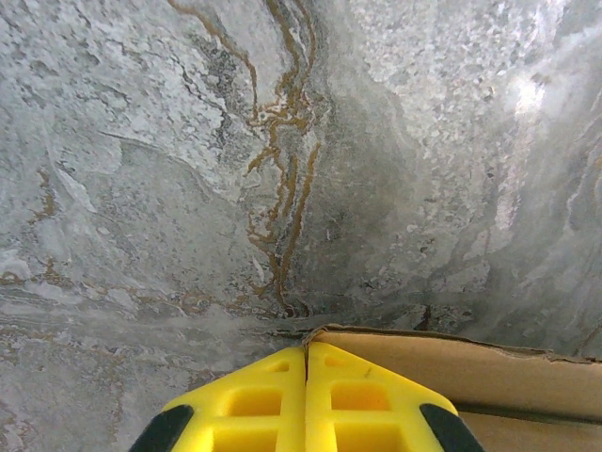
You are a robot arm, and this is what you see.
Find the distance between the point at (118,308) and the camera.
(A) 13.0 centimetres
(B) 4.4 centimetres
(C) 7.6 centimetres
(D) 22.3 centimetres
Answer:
A
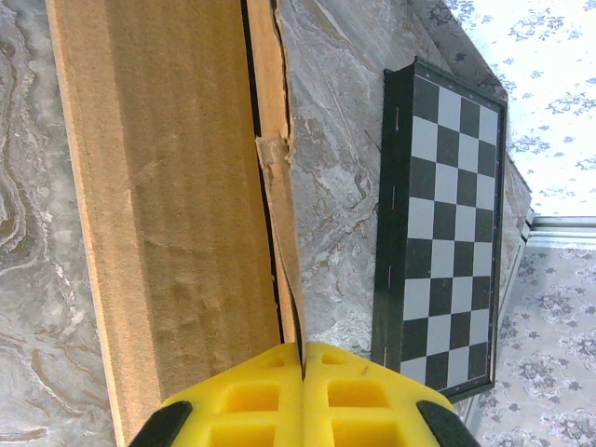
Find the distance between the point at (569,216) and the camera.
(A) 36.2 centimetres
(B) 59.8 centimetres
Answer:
B
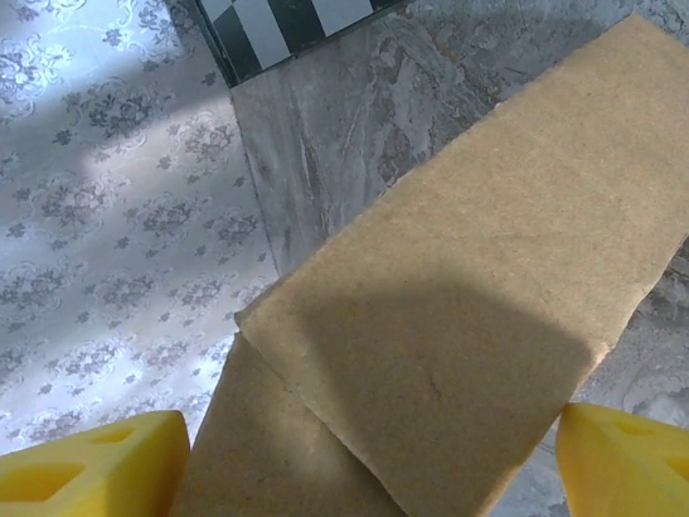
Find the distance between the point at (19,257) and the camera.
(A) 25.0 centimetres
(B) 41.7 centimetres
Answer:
B
